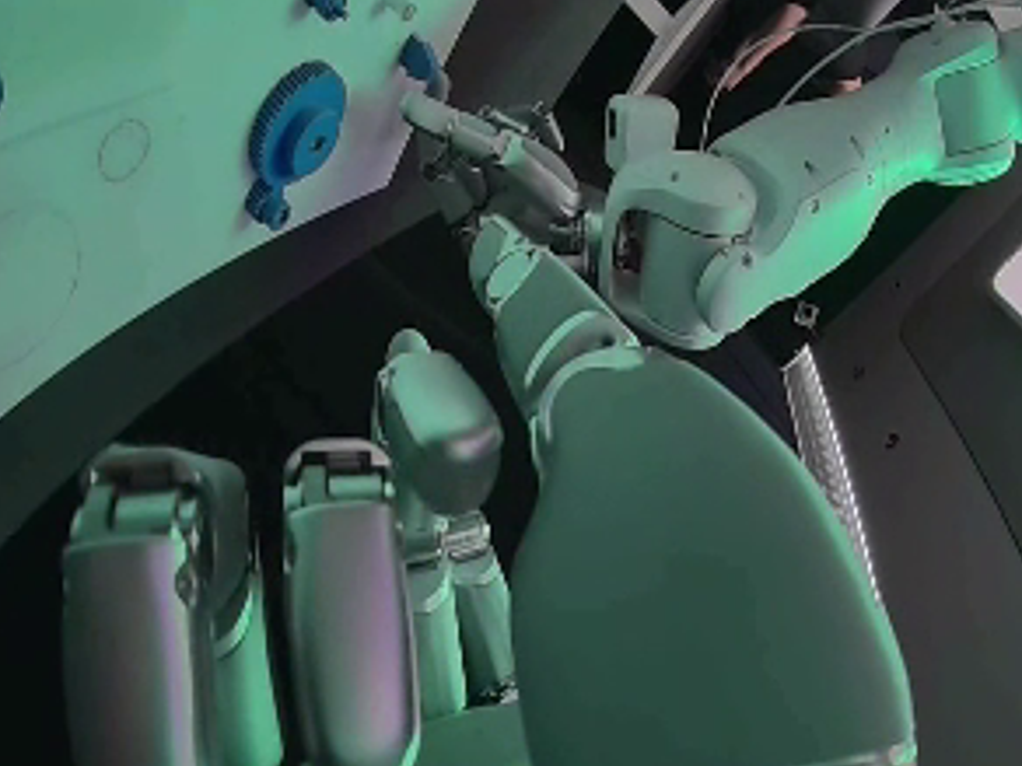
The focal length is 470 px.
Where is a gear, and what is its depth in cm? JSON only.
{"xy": [299, 131], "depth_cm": 20.1}
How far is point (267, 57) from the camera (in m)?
0.167
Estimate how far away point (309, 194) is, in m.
0.282
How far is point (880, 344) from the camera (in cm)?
199.2
